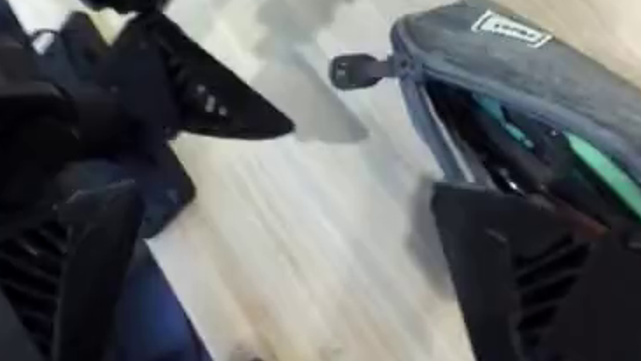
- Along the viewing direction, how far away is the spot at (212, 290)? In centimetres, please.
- Close to 49.4 cm.
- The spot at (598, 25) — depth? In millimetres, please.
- I'd estimate 355 mm.
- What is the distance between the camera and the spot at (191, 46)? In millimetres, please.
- It's 330 mm away.
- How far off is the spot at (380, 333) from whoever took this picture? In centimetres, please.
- Approximately 43.1 cm.
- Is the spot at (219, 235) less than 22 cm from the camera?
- No
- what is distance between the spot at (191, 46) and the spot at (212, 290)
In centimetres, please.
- Around 22.6 cm, point to point.
